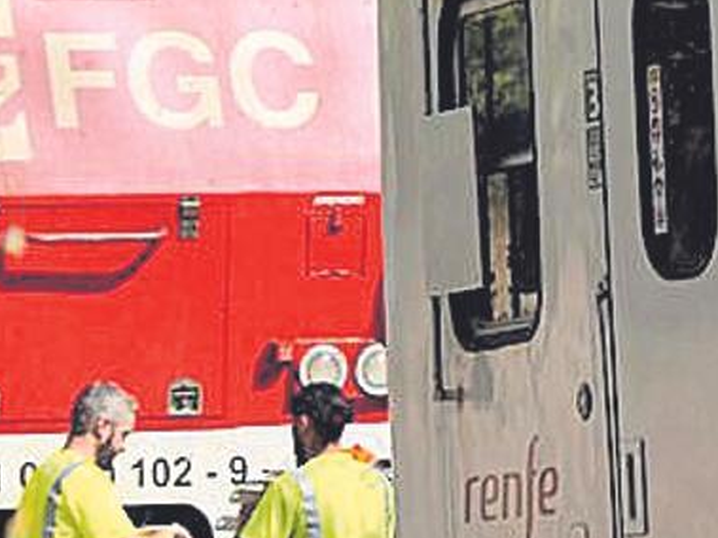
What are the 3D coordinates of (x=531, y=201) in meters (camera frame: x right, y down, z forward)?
(0.30, -0.12, 13.97)

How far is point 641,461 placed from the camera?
42.0 feet

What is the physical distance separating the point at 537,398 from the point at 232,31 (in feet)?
22.2

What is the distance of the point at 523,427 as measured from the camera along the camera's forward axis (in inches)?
558

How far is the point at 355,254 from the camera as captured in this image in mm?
20507

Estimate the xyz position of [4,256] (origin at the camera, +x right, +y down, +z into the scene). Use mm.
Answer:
(-865, -30, 19452)

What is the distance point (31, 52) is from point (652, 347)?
758 centimetres

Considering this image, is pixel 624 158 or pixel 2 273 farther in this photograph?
pixel 2 273

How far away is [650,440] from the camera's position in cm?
1272

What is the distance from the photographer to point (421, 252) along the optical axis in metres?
15.4

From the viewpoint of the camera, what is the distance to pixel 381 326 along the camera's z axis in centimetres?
2069

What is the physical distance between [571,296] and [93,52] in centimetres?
698

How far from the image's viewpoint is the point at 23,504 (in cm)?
1859

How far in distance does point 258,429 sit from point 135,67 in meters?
1.00

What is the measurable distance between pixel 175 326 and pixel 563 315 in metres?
6.89

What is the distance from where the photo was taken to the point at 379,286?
67.5 ft

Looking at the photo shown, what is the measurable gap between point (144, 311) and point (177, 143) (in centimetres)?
44

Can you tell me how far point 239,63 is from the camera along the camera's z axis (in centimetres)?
2056

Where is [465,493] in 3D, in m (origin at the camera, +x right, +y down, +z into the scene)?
(0.20, 0.42, 14.91)
